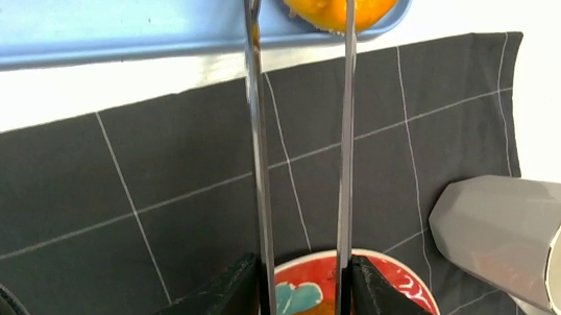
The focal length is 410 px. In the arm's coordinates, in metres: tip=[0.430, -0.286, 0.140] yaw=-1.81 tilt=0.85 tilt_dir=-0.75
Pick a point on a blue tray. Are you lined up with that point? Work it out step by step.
Blue tray: pixel (59, 13)
Going straight down, the gripper lands at: (219, 216)
Offset right in the image ≈ -0.074 m
Offset up in the image ≈ 0.106 m
Image right, in the arm's axes = (cos(yaw), sin(yaw)) = (cos(-1.81), sin(-1.81)) = (-0.237, -0.972)
Image up, in the arm's axes = (-sin(yaw), cos(yaw)) = (0.972, -0.237)
Move = offset right × image right + offset up × image up = -0.074 × (-0.237, -0.972) + 0.106 × (0.972, -0.237) = (0.121, 0.047) m
Target = tip + move = (0.430, -0.286) + (0.121, 0.047) = (0.551, -0.239) m
Length of the move = √(0.121² + 0.047²) = 0.130 m
Lined up (within 0.02 m)? 0.130 ≥ 0.02, so no
